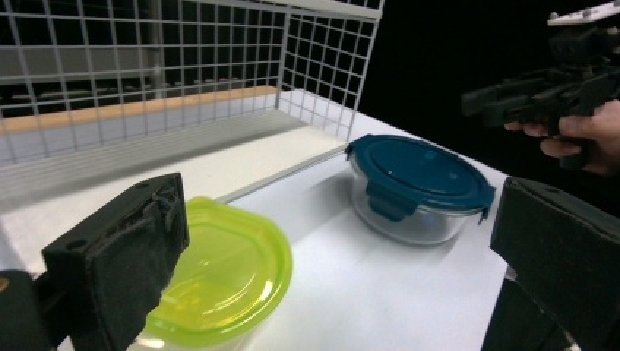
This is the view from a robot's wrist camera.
The surface at (250, 104) vs the surface at (107, 164), which is nearer the lens?
=> the surface at (107, 164)
what depth is the surface at (408, 146) at
Report lengths in inches.
=> about 14.6 inches
Estimate, in the real 3D scene, the distance from the surface at (408, 146) to the surface at (496, 114). Report lengths in inches.
=> about 3.7 inches
Does the surface at (496, 114) fall at a range of less than 20 inches from the camera?
=> yes
From where this photo was taken, how far away is the surface at (179, 278) in inches?
=> about 6.9 inches
